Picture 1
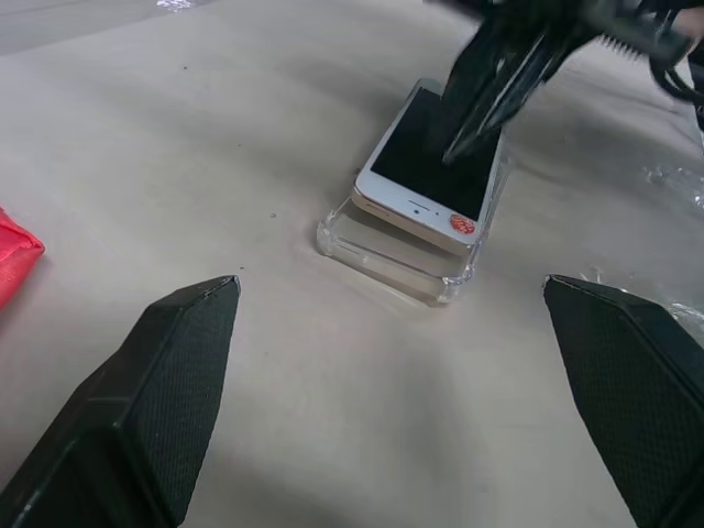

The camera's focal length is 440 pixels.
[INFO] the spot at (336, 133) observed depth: 20.9 cm
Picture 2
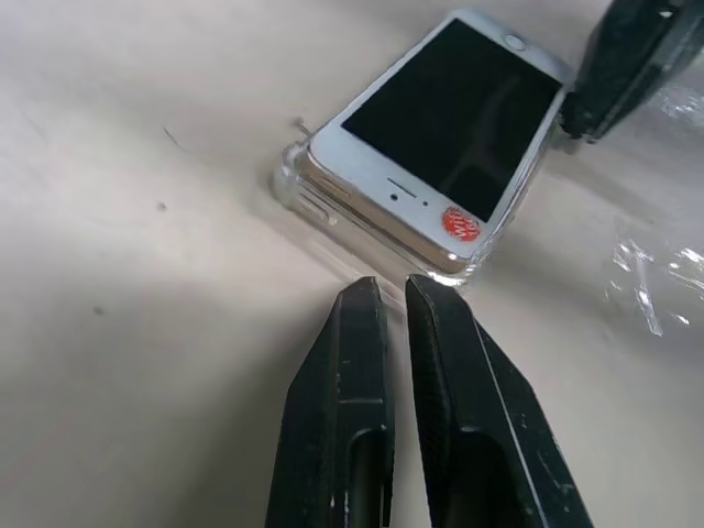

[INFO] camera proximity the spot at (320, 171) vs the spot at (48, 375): The spot at (48, 375)
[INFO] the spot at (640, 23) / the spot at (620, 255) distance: 7.7 cm
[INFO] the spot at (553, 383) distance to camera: 10.4 cm
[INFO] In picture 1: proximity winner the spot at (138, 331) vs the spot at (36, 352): The spot at (138, 331)
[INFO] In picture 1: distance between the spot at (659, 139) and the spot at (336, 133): 24.4 cm
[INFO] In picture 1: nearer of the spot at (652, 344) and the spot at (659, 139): The spot at (652, 344)
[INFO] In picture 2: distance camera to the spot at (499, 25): 17.9 cm
